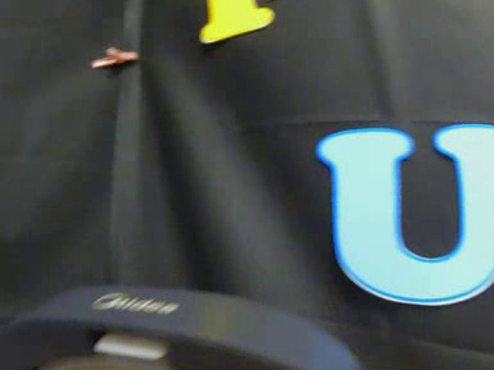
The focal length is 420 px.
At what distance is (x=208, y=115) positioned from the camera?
0.853 metres

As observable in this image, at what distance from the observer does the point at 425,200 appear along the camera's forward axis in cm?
62.2

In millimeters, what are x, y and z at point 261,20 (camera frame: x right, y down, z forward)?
(50, -397, 811)

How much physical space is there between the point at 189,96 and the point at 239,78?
13.0 cm

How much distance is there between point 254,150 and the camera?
78.6 centimetres

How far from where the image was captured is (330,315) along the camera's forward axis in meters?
0.676

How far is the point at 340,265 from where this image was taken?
687mm

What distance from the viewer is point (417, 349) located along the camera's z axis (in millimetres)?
573

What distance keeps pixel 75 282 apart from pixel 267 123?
1.913ft

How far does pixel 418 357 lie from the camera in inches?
22.31

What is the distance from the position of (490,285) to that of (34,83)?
1.058 metres

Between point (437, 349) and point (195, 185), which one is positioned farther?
point (195, 185)

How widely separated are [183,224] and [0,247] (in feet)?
1.382

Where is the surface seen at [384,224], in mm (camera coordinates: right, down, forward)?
(228, 62, 656)

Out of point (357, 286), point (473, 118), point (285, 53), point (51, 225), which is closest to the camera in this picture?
point (473, 118)

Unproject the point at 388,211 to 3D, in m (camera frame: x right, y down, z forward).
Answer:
(0.234, 0.038, 0.657)

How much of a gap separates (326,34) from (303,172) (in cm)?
30.6

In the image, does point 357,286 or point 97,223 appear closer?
point 357,286

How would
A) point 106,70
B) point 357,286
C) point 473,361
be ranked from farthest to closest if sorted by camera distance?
point 106,70 > point 357,286 > point 473,361

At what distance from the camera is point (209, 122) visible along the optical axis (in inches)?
33.39

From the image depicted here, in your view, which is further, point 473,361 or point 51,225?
point 51,225

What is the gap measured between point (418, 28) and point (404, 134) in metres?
0.236

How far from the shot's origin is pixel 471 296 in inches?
21.65
